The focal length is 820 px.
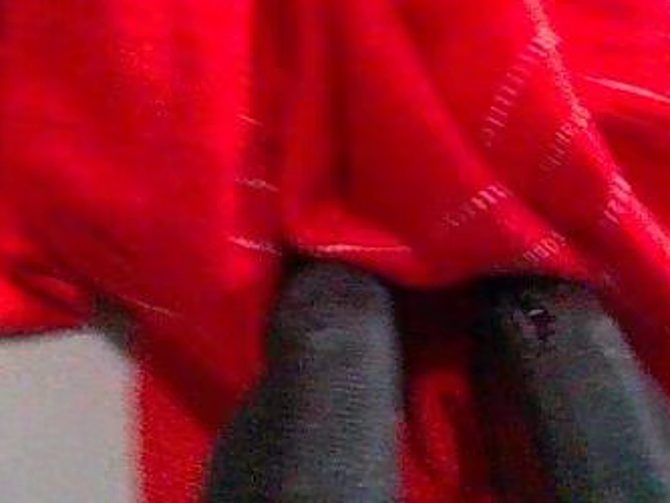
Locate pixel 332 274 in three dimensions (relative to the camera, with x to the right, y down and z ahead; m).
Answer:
(0.000, 0.002, 0.078)

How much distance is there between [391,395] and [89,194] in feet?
0.13

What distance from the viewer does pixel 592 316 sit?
0.239ft

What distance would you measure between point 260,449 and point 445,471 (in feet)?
0.10

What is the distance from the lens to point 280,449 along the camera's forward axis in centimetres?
6.0

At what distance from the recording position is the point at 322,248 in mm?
78

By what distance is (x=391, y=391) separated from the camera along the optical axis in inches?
2.61

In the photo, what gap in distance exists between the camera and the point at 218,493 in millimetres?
61

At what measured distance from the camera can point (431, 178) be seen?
75 millimetres

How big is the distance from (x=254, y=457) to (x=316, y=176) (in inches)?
1.22

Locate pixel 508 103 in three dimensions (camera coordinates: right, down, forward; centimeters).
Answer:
(1.6, -1.3, 7.3)

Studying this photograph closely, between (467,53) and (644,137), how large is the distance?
2.1 centimetres

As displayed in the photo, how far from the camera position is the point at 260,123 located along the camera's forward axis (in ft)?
0.27

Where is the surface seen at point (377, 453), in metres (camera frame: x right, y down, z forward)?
(0.003, 0.015, 0.060)

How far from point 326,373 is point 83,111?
3.8cm

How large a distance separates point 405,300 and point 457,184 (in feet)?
0.05

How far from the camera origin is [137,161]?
8.1cm

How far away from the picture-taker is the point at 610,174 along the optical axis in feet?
0.24
